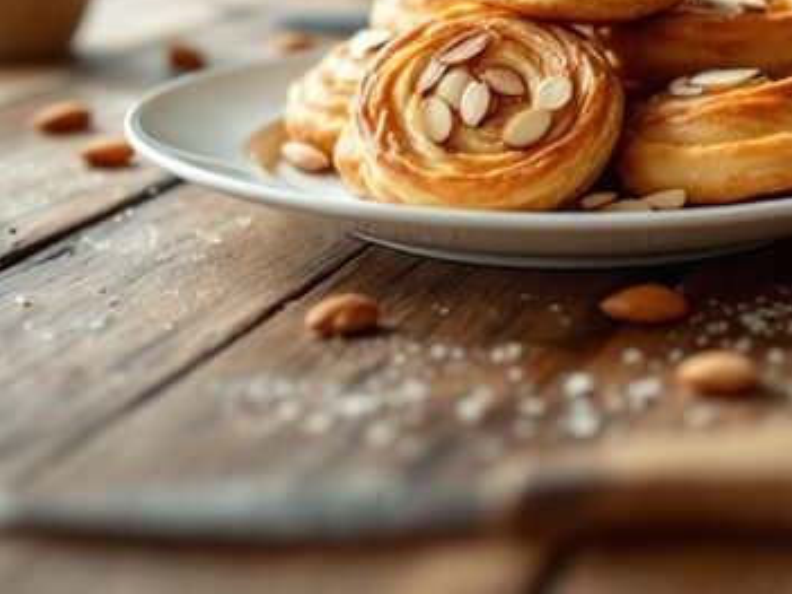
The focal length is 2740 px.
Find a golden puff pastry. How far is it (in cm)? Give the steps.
Location: (481, 116)
Edges: (341, 138), (621, 98)
Apparent size = √((621 − 341)² + (138 − 98)²) = 283 px
Actual size ≈ 8.9 cm
Depth = focal length × actual size / apparent size = 2740 × 8.9 / 283 = 86.2 cm
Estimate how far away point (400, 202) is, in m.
0.861
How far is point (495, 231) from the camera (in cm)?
84.3
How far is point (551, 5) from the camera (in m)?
0.887
